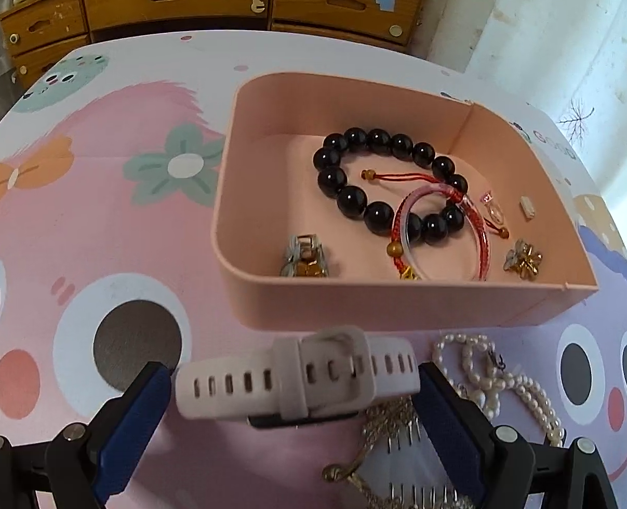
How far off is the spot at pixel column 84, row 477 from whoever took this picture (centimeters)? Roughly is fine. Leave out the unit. 4
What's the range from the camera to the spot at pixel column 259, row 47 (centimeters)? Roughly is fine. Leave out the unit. 27
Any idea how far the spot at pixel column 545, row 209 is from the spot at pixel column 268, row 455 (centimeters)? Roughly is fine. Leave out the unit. 19
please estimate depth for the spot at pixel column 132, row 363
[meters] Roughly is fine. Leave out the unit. 0.11
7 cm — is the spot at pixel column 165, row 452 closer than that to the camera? Nope
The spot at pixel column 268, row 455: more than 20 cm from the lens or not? Nope
